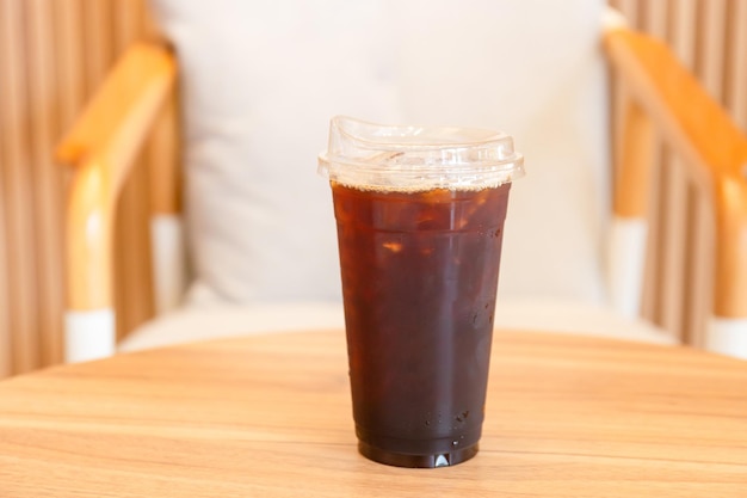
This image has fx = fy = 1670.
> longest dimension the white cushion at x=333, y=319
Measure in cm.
46.0
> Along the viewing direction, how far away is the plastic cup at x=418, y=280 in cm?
85.9
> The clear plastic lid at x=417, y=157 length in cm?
10.4
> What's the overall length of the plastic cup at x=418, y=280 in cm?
17.6
